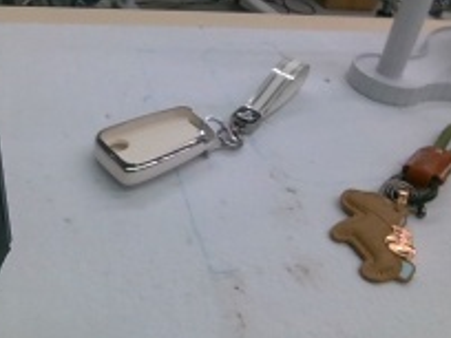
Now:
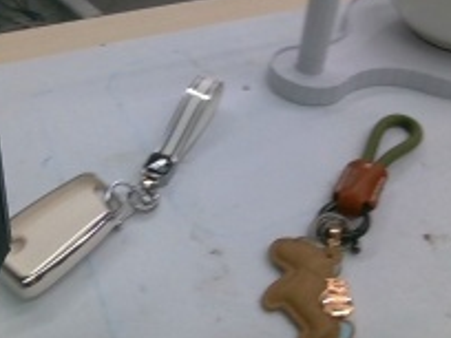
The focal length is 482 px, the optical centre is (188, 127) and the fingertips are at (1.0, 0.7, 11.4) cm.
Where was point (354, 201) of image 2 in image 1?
[423, 174]
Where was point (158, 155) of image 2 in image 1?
[246, 108]
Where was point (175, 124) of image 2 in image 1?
[263, 90]
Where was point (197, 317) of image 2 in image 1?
[271, 232]
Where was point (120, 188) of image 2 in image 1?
[213, 124]
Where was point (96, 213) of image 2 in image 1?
[190, 136]
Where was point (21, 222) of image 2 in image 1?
[123, 131]
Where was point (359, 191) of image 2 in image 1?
[429, 168]
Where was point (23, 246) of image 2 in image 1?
[125, 147]
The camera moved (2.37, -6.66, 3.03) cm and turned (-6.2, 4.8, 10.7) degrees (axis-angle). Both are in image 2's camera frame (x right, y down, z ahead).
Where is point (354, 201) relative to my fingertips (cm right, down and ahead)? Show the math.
In image 1: (423, 174)
Lens distortion: small
Without the rotation = (423, 174) rotated by (6.2, -4.8, -10.7) degrees = (375, 82)
Shift in y = 82 - 201 = -119 px
Pixels from centre = 82 - 127 = -45 px
Depth = (focal length × move down - pixels from centre × move ahead) / shift = (482 × (-6.66) - (-45) × 3.03) / (-119) = (-3210.12 - (-136.35)) / (-119) = -3073.77 / (-119) = 25.8 cm
Right of the camera = (x - centre x) × depth / focal length = (354 - 188) × 25.8 / 482 = 8.9 cm
Down from the camera = (y - centre y) × depth / focal length = (201 - 127) × 25.8 / 482 = 4.0 cm
Offset = (right, down, depth) - fingertips = (8.9, 4.0, 25.8) - (1.0, 0.7, 11.4) = (7.9, 3.3, 14.4) cm
Would closing now pinch that exact spot? no
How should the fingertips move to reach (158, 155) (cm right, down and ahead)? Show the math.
In image 1: (246, 108)
Lens distortion: small
Without the rotation = (246, 108) rotated by (6.2, -4.8, -10.7) degrees = (197, 49)
Shift in y = 49 - 155 = -106 px
Pixels from centre = 49 - 127 = -78 px
Depth = (focal length × move down - pixels from centre × move ahead) / shift = (482 × (-6.66) - (-78) × 3.03) / (-106) = (-3210.12 - (-236.34)) / (-106) = -2973.78 / (-106) = 28.1 cm
Right of the camera = (x - centre x) × depth / focal length = (158 - 188) × 28.1 / 482 = -1.7 cm
Down from the camera = (y - centre y) × depth / focal length = (155 - 127) × 28.1 / 482 = 1.6 cm
Offset = (right, down, depth) - fingertips = (-1.7, 1.6, 28.1) - (1.0, 0.7, 11.4) = (-2.7, 0.9, 16.7) cm
Would closing now pinch that exact spot? no
